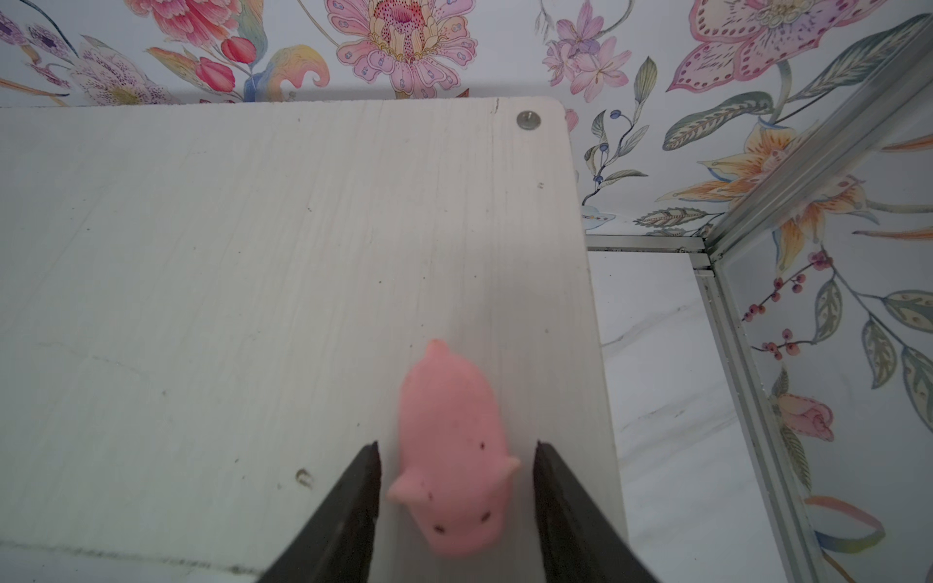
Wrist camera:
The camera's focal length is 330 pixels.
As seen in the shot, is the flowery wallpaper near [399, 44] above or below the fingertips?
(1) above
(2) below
1
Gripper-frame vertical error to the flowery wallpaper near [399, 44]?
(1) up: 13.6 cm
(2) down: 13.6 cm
1
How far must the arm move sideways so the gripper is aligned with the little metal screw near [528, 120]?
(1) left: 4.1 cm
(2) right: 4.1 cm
2
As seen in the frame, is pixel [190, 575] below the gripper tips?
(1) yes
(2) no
1
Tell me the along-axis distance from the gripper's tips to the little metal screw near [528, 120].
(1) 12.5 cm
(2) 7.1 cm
1
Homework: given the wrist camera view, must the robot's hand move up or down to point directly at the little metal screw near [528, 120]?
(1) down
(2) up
2
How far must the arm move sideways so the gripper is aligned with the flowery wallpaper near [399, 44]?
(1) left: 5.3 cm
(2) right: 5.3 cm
1
